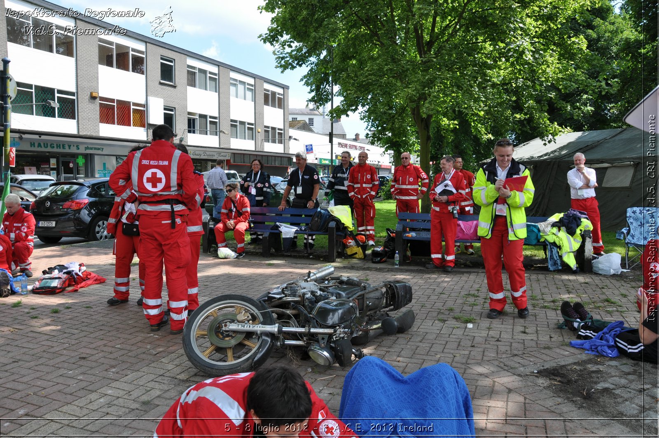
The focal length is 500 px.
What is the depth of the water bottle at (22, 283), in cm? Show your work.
Edges: (21, 272), (21, 294)
Real span ≈ 31.5 cm
Span in pixels = 294 − 272 = 22 px
Distance from the camera = focal length × real span / span in pixels = 500 × 31.5 / 22 = 715.9 cm
